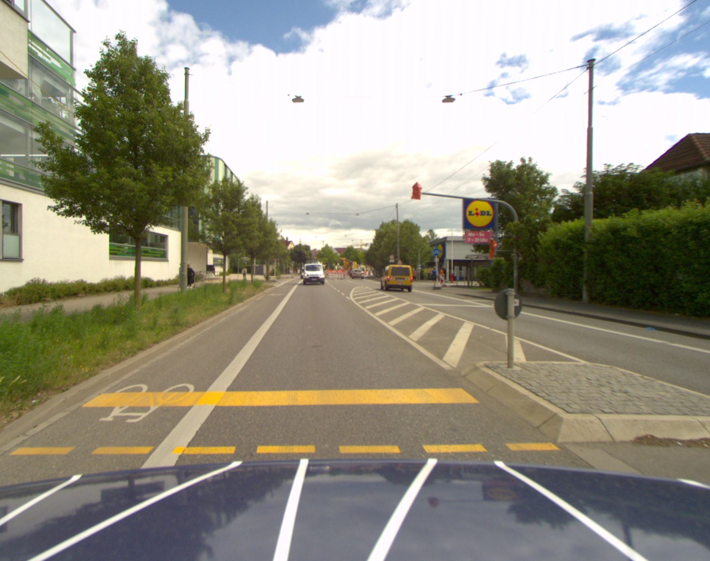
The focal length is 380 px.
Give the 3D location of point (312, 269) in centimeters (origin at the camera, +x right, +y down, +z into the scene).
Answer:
(-437, -105, 3621)

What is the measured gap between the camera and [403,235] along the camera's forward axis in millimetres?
54737

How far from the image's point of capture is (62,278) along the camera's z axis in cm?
1591

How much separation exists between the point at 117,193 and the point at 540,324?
11.8 metres

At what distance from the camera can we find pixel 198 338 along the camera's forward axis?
29.4ft

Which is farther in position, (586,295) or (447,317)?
(586,295)

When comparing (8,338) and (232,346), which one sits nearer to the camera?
(8,338)

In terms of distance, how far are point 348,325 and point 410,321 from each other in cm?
204

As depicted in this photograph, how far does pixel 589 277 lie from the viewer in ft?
55.5

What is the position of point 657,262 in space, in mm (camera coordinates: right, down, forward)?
(9707, -619, 13882)

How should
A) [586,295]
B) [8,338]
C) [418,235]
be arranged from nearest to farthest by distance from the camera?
[8,338], [586,295], [418,235]

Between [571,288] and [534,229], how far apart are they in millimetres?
4474

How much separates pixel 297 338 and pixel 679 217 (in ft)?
40.0

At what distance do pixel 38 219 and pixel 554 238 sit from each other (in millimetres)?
22887

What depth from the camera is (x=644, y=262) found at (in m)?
14.2

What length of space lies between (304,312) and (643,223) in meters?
12.0

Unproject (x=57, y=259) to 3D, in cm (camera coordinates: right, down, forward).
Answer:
(-1365, -94, 1561)

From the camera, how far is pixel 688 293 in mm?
13087

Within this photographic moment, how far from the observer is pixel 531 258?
21.4 meters

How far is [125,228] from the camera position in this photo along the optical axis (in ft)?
28.9

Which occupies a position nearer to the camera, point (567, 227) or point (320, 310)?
point (320, 310)

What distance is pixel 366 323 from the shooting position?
10.8 meters

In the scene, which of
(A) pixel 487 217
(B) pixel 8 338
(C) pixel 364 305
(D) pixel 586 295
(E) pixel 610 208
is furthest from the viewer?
(A) pixel 487 217
